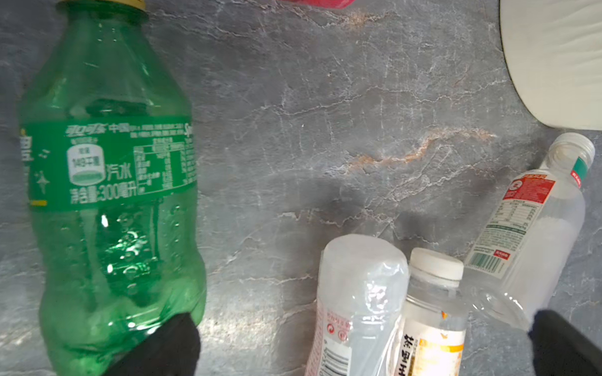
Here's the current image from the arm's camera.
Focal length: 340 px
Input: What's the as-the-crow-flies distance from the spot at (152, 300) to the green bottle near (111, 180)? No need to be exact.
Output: 2 in
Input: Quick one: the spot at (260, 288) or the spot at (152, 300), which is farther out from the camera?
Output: the spot at (260, 288)
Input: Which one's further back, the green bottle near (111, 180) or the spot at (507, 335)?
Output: the spot at (507, 335)
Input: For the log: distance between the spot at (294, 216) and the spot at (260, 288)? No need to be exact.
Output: 2 in
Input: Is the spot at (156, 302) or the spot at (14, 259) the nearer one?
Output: the spot at (156, 302)
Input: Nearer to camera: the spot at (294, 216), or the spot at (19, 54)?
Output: the spot at (19, 54)
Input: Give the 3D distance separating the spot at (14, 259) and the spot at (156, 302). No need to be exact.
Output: 3 in
